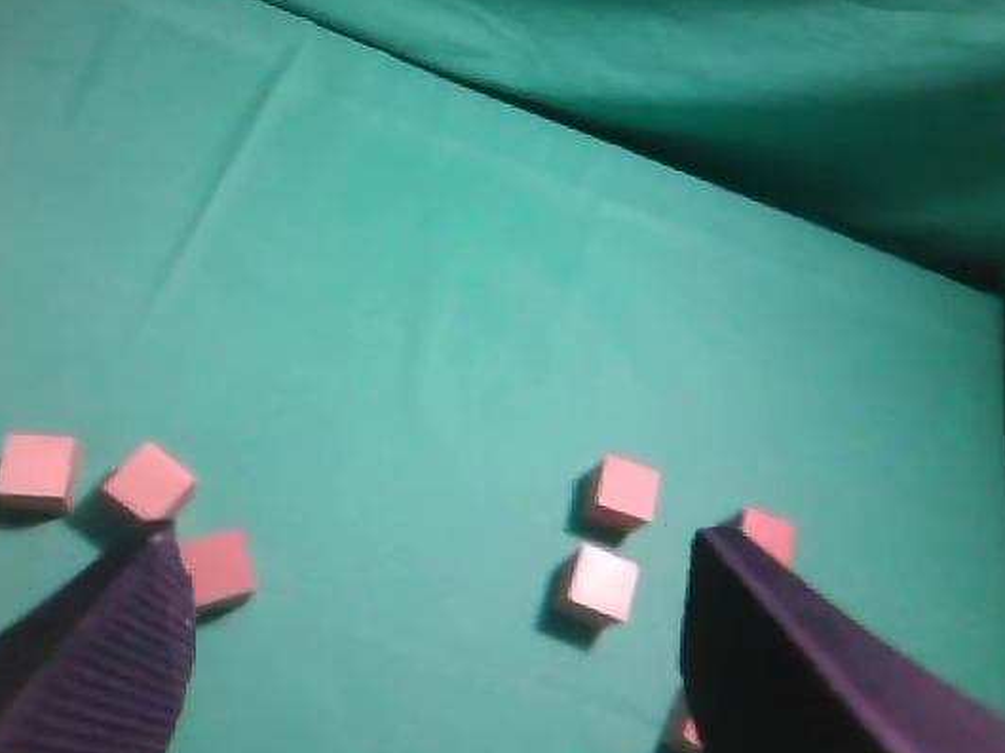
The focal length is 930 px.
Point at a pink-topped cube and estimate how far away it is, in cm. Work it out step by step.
Position in the image: (154, 485)
Opposite edges: (125, 461), (179, 510)
Size in pixels = √((179 - 125)² + (510 - 461)²) = 73 px
True size ≈ 3.4 cm
Distance from the camera = focal length × true size / size in pixels = 930 × 3.4 / 73 = 43.3 cm
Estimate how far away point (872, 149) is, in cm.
61.3
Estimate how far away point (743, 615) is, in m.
0.099
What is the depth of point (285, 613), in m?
0.454
